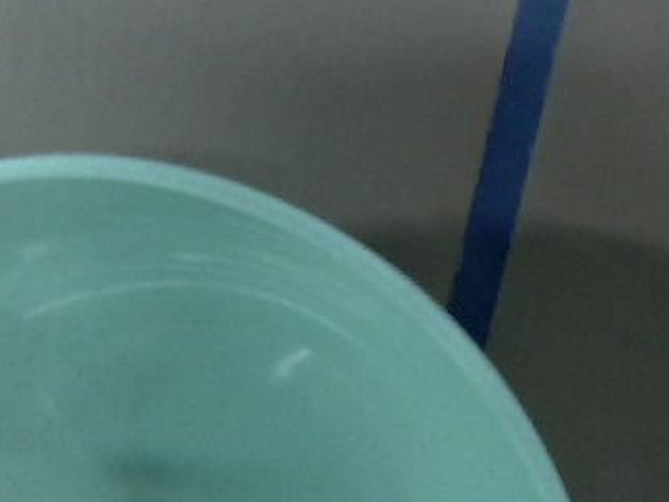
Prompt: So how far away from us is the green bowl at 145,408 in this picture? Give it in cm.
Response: Approximately 20.0 cm

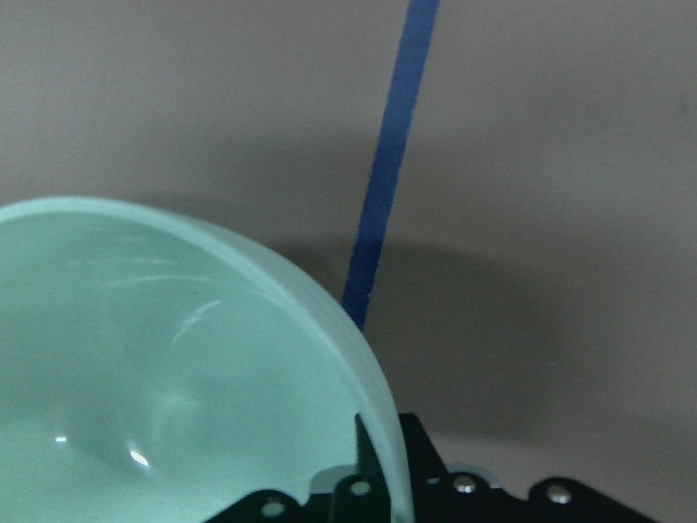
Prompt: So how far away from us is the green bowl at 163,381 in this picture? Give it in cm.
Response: Approximately 18.7 cm

